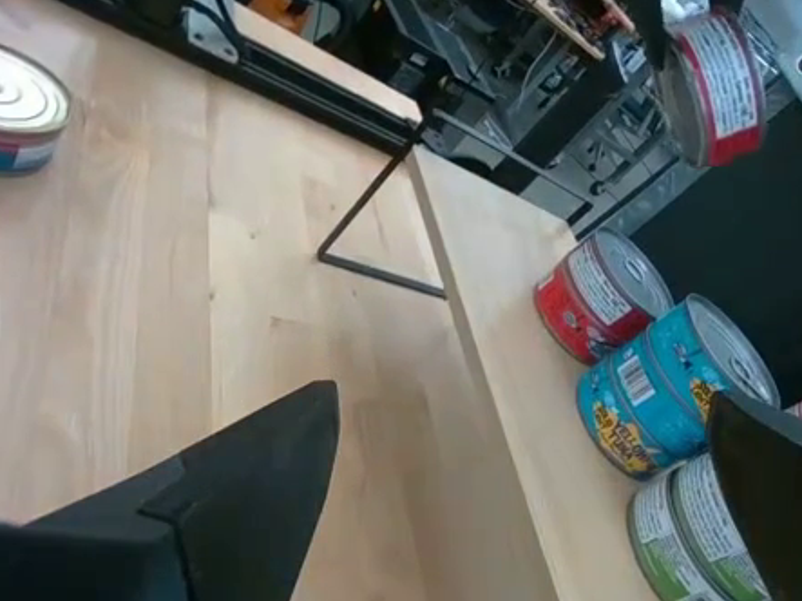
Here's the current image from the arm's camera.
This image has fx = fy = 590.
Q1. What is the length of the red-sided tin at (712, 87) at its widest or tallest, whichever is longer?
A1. Lengthwise, the red-sided tin at (712, 87) comes in at around 0.077 meters.

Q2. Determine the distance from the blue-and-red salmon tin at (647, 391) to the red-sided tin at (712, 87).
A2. Measured in 3D, the distance from the blue-and-red salmon tin at (647, 391) to the red-sided tin at (712, 87) is 0.173 meters.

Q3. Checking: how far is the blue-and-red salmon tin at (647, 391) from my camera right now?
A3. From where the picture was taken, the blue-and-red salmon tin at (647, 391) is about 0.350 meters away.

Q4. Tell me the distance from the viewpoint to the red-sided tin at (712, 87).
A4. The camera sees the red-sided tin at (712, 87) at a depth of 0.301 meters.

